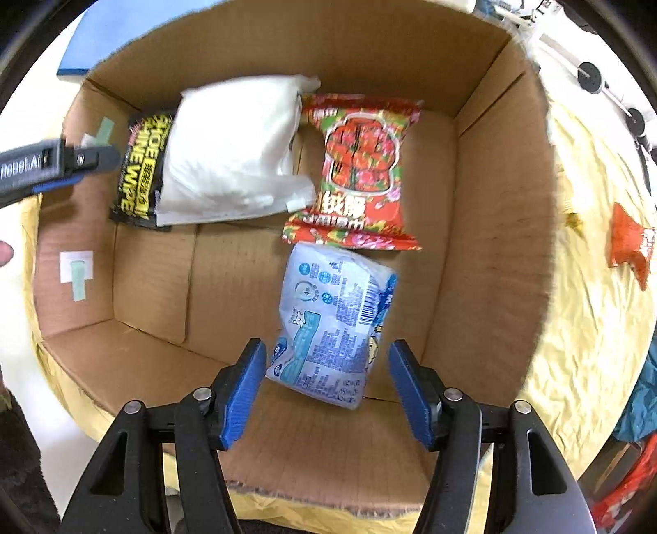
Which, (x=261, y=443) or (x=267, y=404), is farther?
(x=267, y=404)

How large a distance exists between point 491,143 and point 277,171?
0.15 meters

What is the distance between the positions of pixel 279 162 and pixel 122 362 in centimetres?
22.3

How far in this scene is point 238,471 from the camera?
105mm

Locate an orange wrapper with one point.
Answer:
(628, 242)

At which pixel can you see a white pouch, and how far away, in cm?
[233,148], 14.4 cm

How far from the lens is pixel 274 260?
19.6cm

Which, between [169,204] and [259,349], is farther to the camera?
[169,204]

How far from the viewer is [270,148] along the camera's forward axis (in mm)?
148

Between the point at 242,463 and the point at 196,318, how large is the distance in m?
0.14

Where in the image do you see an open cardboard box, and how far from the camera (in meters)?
[492, 205], 0.126 meters

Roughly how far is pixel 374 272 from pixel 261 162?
0.10 meters

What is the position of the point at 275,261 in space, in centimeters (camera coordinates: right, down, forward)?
(-4.0, -1.4, 19.6)

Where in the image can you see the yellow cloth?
(595, 287)

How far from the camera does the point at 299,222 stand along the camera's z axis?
0.16 m

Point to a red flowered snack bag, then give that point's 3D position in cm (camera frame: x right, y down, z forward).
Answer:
(361, 173), at (2.4, -7.2, 16.1)

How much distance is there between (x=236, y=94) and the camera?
0.14 metres

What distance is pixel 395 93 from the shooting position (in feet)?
0.51

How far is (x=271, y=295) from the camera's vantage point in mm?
200

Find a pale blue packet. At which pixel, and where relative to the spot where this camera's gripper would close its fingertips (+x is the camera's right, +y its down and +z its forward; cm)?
(337,324), offset (0.5, -0.9, 2.2)

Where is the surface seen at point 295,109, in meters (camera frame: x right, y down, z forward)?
(-0.023, -0.122, 0.152)

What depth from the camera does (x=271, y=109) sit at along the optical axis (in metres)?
0.14

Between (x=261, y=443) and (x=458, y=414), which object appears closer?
(x=458, y=414)
